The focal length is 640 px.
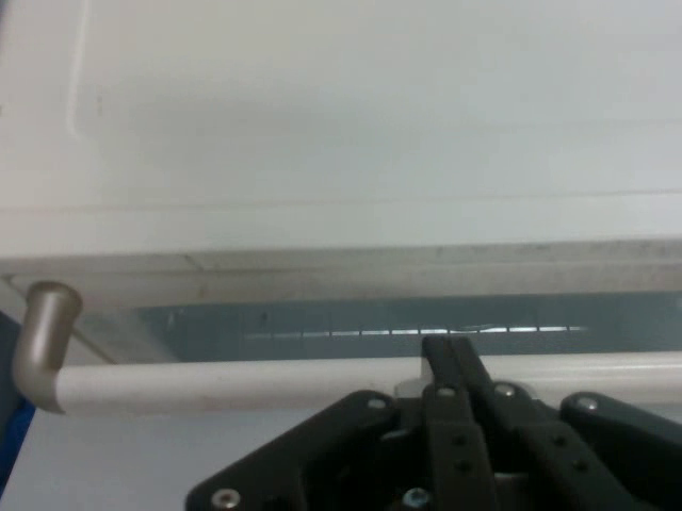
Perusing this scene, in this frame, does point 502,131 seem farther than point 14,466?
No

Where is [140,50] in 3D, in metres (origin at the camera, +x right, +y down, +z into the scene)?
(-0.091, -0.093, 0.294)

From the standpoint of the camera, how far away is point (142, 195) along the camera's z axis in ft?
0.857

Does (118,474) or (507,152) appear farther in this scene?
(118,474)

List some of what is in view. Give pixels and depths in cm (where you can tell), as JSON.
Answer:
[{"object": "handle", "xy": [214, 384], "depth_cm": 24.5}, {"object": "door glass", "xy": [321, 320]}]

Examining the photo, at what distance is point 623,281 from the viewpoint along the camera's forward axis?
27.8 centimetres

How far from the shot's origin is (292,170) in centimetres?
26.4

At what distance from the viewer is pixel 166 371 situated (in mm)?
248

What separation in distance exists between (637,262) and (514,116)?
0.078m

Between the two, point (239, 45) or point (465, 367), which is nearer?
point (465, 367)

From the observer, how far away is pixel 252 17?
0.301 m

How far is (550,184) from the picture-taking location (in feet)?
0.850

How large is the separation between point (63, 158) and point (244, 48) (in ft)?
0.303

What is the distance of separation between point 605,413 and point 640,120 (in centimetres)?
17.9

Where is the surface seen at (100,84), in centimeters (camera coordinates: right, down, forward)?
(-10.6, -7.5, 28.6)

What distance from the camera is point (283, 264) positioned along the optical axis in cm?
25.9

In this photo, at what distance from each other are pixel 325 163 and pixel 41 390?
0.141 meters

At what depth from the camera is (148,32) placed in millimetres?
298
